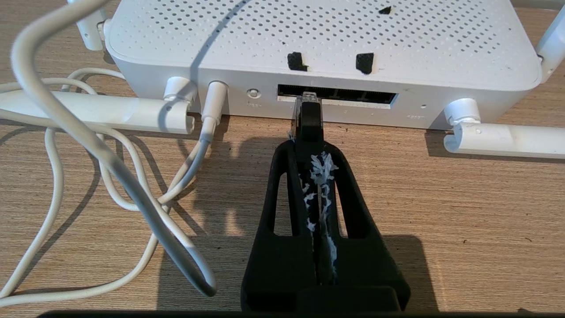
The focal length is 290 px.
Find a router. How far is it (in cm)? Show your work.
Location: (393, 58)
Endpoints: (117, 64), (540, 64)
Size in pixels = 540 - 117 = 423 px
Physical size ~ 19.3 cm
Distance = focal length * physical size / size in pixels = 290 * 19.3 / 423 = 13.2 cm
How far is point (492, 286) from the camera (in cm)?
11.9
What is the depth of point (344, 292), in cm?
6.2
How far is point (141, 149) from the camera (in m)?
0.14
